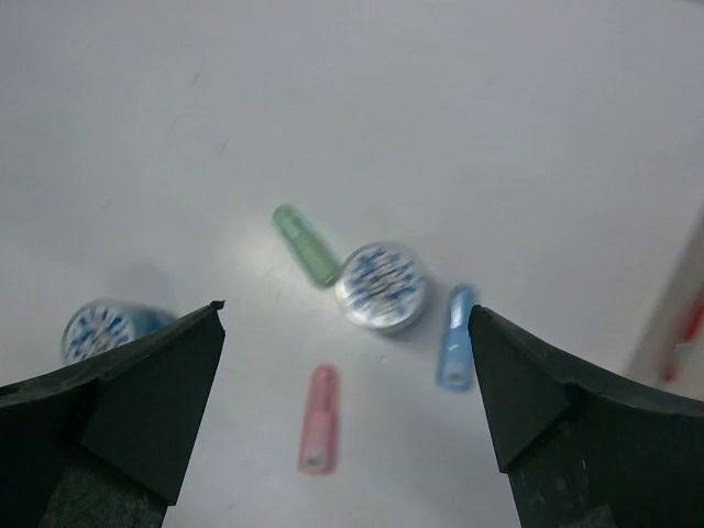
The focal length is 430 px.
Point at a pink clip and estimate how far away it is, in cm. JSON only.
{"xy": [316, 457], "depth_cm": 33.9}
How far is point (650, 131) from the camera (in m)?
0.363
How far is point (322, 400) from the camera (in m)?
0.350
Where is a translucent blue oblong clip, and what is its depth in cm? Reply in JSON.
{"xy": [455, 362], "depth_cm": 33.7}
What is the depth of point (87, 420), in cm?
7.7
